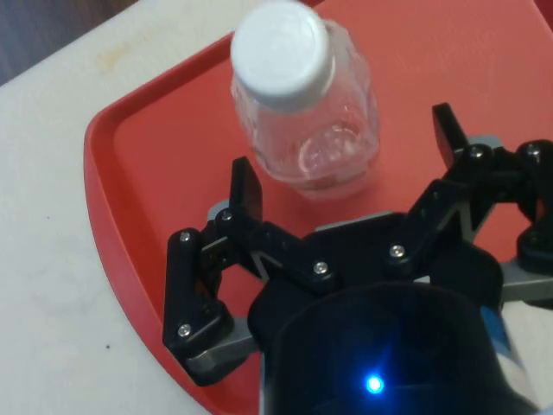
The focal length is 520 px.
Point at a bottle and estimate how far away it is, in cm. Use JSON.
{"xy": [306, 103], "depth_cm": 17.4}
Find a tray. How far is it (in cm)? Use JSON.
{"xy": [162, 147], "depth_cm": 41.5}
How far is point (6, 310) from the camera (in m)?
0.435
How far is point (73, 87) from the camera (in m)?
0.433
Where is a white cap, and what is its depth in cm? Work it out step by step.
Location: (281, 54)
Opposite edges: (233, 67), (329, 45)
Apparent span = sqrt((329 - 233)**2 + (67 - 45)**2) = 98 px
Real span ~ 3.1 cm
Depth = focal length * real span / apparent span = 520 * 3.1 / 98 = 16.4 cm
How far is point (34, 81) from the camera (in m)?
0.441
